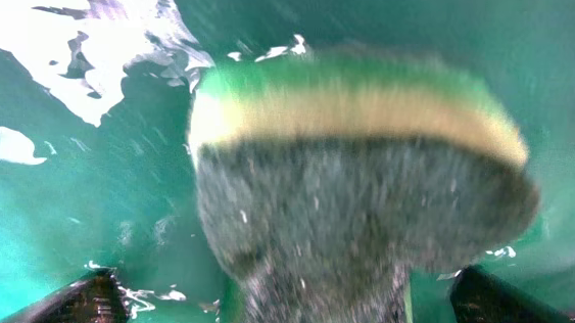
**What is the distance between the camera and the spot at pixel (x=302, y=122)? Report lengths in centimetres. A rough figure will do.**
6 cm

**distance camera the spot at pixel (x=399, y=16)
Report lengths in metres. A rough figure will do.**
0.06 m

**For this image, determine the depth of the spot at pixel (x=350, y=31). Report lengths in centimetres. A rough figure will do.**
6 cm

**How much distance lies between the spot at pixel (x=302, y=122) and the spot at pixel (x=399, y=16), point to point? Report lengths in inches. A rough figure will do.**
1 in

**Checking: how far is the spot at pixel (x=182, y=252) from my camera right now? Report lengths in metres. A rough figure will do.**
0.09 m

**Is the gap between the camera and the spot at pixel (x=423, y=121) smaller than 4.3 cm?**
no

